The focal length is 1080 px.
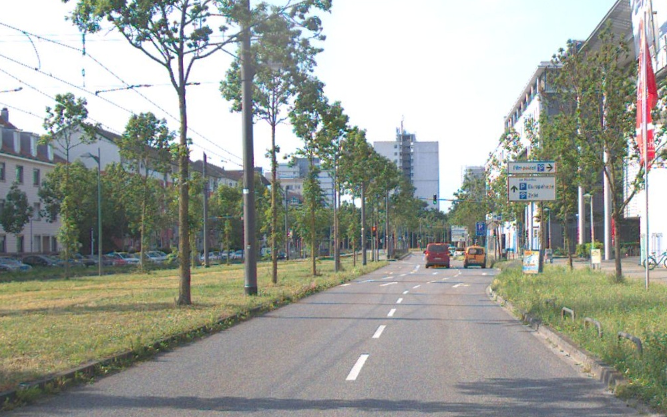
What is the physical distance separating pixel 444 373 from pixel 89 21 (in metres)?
13.4

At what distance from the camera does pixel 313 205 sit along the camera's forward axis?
165 ft

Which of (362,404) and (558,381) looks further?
(558,381)

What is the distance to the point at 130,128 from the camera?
63.4m

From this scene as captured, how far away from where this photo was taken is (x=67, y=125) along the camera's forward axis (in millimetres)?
50846

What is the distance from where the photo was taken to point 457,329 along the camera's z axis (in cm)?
2079

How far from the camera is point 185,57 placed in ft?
80.0

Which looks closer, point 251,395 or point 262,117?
point 251,395

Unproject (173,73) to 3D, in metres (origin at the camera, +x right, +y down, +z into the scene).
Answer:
(-3.49, -2.83, 24.53)

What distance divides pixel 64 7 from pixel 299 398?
46.0 ft

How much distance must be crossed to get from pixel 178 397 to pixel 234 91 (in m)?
26.5

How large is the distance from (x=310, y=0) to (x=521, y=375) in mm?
13675

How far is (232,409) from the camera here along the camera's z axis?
10396 millimetres

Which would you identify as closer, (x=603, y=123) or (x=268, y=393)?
(x=268, y=393)

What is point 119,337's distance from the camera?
651 inches

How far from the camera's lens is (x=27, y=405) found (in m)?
10.7

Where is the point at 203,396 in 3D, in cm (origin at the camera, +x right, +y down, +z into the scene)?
(-134, 186, 1133)

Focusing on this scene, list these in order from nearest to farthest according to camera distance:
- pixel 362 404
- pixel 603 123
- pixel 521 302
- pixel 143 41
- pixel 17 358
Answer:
pixel 362 404 → pixel 17 358 → pixel 143 41 → pixel 521 302 → pixel 603 123

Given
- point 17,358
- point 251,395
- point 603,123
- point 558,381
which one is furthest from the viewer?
point 603,123

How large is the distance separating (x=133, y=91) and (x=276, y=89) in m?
6.88

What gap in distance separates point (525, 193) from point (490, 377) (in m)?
31.2

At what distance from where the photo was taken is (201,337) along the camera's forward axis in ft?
60.8

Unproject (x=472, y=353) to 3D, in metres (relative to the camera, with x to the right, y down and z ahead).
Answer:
(2.09, 2.09, 16.12)
